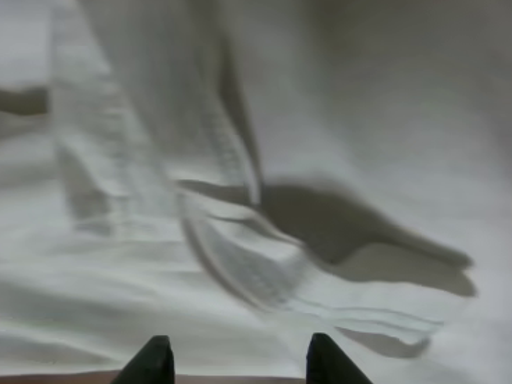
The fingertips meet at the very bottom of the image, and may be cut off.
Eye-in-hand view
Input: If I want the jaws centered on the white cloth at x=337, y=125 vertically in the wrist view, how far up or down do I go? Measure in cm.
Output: 3.4 centimeters up
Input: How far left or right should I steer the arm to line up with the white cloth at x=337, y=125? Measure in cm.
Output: 3.1 centimeters to the right
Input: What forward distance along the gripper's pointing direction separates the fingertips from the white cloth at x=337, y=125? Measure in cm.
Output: ~7.2 centimeters
